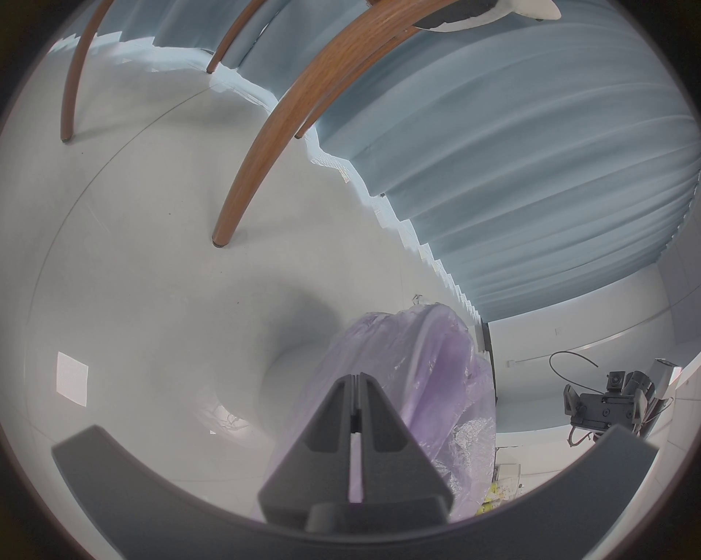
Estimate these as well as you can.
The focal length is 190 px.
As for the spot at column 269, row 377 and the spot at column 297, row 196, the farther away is the spot at column 297, row 196.
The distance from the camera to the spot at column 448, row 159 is 54.5 centimeters.
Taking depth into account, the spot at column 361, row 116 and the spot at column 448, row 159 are 34.4 centimeters apart.
